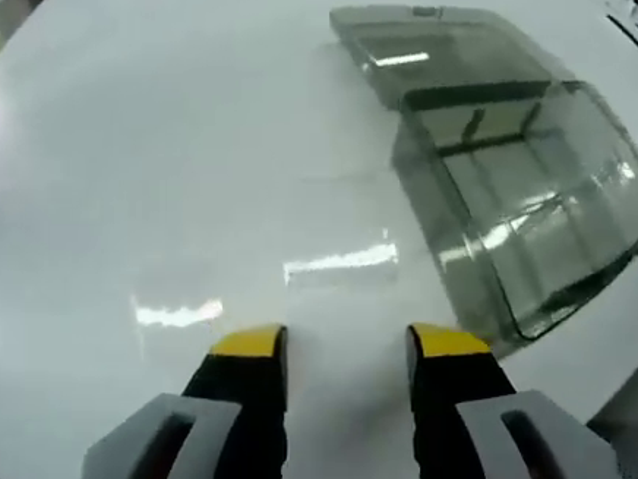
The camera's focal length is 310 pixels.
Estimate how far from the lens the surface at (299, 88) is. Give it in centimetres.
19.1
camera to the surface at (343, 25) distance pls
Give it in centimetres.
18.0
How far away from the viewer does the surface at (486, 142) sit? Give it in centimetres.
17.1
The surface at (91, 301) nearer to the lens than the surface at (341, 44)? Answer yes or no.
yes
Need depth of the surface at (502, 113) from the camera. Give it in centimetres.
15.3
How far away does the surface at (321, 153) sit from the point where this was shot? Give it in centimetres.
17.1
